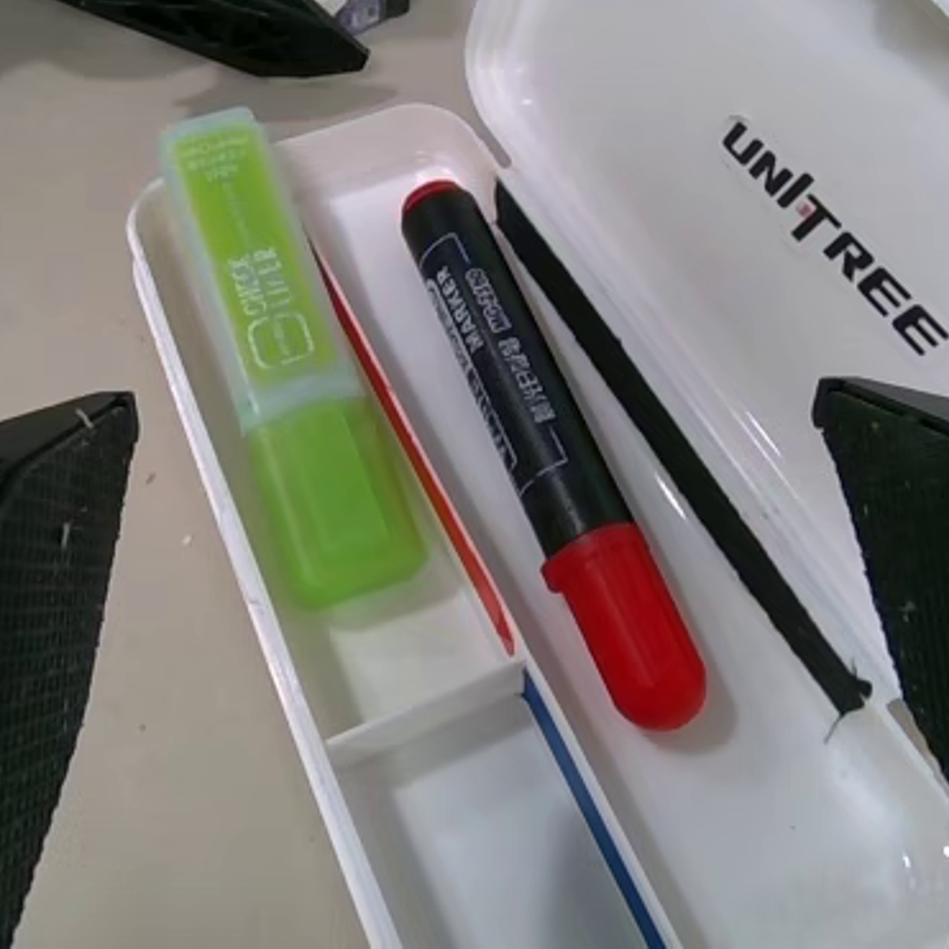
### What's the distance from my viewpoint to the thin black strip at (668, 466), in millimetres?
203 millimetres.

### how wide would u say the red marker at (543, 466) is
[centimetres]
1.8 centimetres.

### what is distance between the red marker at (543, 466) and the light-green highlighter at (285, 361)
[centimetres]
5.5 centimetres.

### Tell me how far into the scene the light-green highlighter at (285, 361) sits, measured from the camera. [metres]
0.203 metres.

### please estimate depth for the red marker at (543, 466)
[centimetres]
19.2 centimetres.

